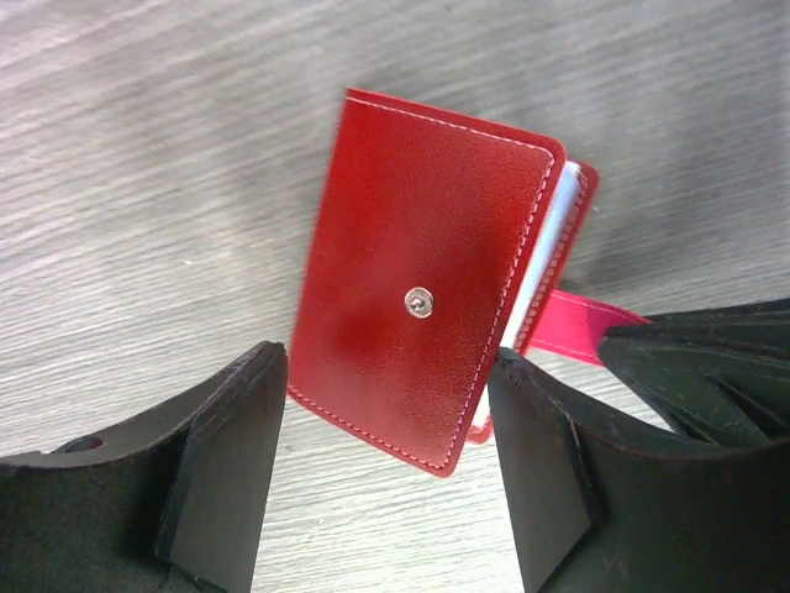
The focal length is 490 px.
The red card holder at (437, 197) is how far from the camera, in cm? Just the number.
13.4
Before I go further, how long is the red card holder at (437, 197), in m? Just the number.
0.106
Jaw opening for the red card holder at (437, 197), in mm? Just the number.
65
